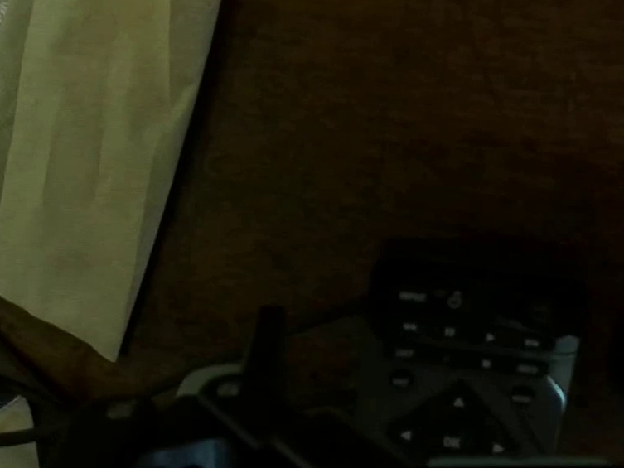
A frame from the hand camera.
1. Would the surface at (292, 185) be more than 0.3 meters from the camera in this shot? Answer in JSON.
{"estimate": false}
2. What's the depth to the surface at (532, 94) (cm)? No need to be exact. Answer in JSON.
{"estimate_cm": 19}
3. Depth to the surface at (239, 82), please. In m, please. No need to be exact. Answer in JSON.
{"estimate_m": 0.24}
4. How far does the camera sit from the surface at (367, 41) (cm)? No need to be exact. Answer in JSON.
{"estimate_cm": 21}
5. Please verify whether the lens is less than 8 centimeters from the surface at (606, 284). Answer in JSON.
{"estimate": false}
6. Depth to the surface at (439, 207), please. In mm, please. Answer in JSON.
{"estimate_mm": 203}
